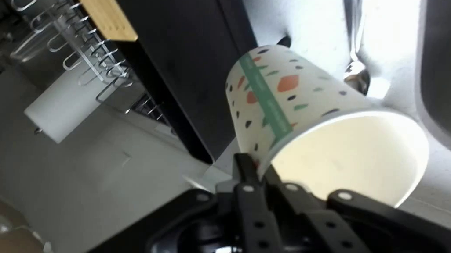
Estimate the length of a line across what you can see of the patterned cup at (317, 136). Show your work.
Physical size ≈ 12.2 cm
Edge pixels: (226, 85), (411, 190)
Size in pixels = √((411 − 226)² + (190 − 85)²) = 213 px
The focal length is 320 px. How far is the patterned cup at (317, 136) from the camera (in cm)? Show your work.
Distance from the camera = focal length × physical size ÷ size in pixels = 320 × 12.2 ÷ 213 = 18.3 cm
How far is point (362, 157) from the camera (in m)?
0.182
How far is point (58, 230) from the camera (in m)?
0.812
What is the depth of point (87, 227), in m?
0.776
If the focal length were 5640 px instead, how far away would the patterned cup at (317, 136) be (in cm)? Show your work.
Distance from the camera = focal length × physical size ÷ size in pixels = 5640 × 12.2 ÷ 213 = 323.0 cm
